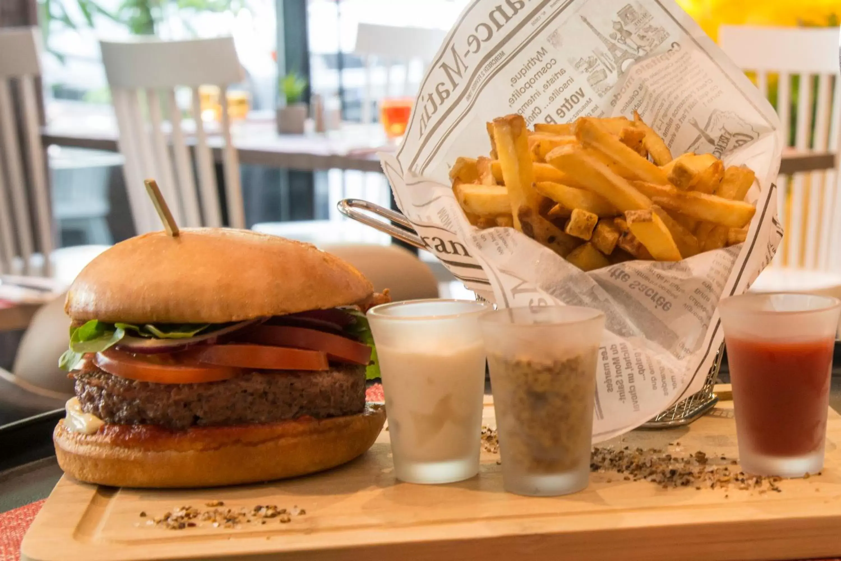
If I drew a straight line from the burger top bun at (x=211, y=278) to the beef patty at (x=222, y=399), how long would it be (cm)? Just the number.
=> 4.3
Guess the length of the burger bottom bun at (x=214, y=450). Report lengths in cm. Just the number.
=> 11.2
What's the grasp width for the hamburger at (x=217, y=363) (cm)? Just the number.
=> 10.7
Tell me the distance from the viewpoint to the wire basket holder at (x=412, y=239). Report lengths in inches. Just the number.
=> 24.5
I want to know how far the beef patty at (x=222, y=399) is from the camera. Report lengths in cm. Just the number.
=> 53.8
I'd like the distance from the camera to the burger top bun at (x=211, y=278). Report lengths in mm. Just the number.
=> 535
